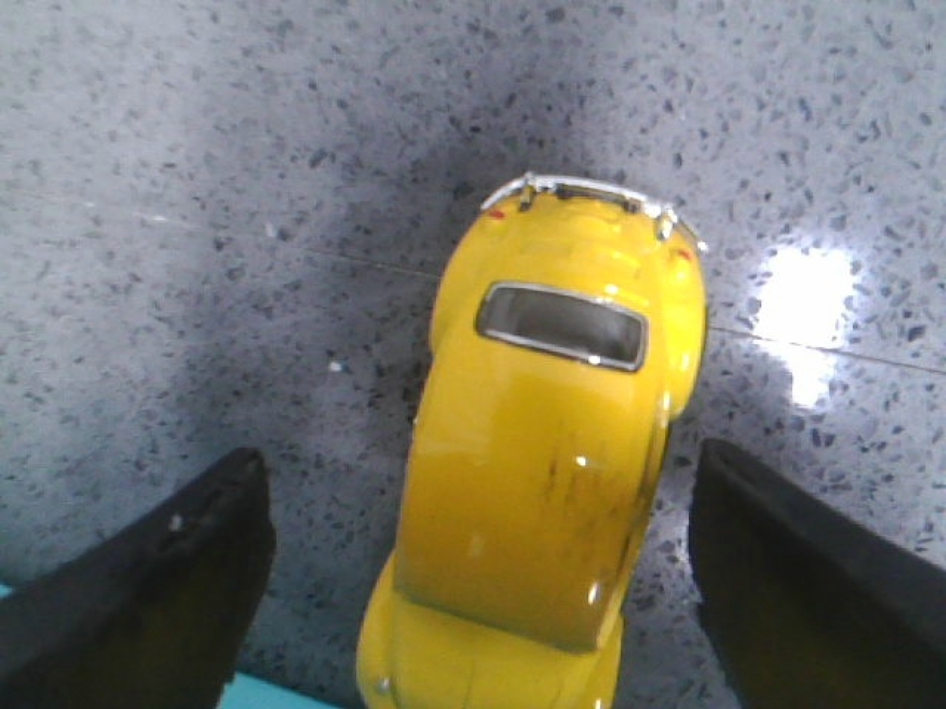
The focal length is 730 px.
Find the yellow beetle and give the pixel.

(538, 460)

